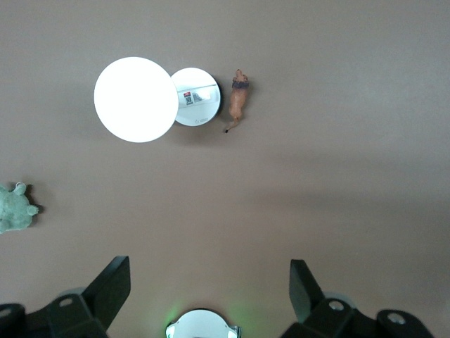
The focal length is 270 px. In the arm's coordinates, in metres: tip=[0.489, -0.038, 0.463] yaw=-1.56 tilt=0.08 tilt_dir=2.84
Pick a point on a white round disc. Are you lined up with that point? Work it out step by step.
White round disc: pixel (135, 91)
Spot straight below the gripper: (227, 165)
Gap right in the picture ≈ -0.122 m
Gap up in the picture ≈ 0.139 m
Picture right, in the arm's axes = (cos(yaw), sin(yaw)) = (cos(-1.56), sin(-1.56)) = (0.011, -1.000)
Picture up, in the arm's axes = (-sin(yaw), cos(yaw)) = (1.000, 0.011)
Move = gap right * picture right + gap up * picture up = -0.122 * (0.011, -1.000) + 0.139 * (1.000, 0.011) = (0.138, 0.124) m
Goal = tip + move = (0.489, -0.038) + (0.138, 0.124) = (0.627, 0.086) m
Length of the move = sqrt(0.138^2 + 0.124^2) = 0.186 m
Lined up (within 0.02 m)? 0.186 >= 0.02, so no
